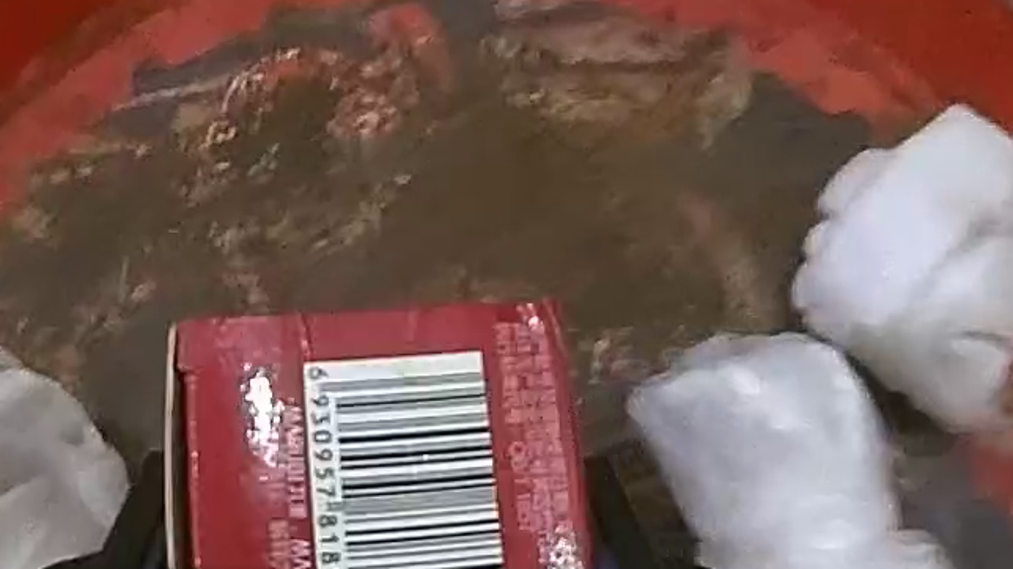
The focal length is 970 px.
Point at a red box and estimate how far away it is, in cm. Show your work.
Pixel: (370, 478)
Endpoints: (168, 522), (582, 497)
Span in the image = √((582 − 168)² + (522 − 497)²) = 415 px
Real span ≈ 4.4 cm
Distance from the camera = focal length × real span / span in the image = 970 × 4.4 / 415 = 10.3 cm
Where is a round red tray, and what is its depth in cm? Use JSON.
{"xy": [343, 52], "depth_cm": 23.4}
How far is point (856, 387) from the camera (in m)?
0.148
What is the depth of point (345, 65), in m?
0.233
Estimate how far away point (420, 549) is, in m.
0.097
